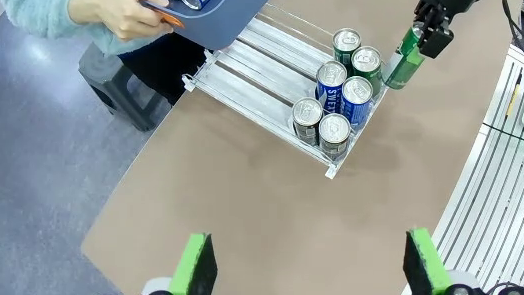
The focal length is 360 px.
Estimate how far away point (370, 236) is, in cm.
64.1
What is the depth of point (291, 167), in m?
0.69
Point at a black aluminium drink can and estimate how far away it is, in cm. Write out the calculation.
Pixel: (307, 108)
Opposite edges: (293, 118), (319, 122)
Apparent size = sqrt((319 - 293)^2 + (122 - 118)^2) = 26 px
Real size ≈ 4.3 cm
Depth = focal length * real size / apparent size = 360 * 4.3 / 26 = 59.5 cm
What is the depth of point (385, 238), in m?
0.64
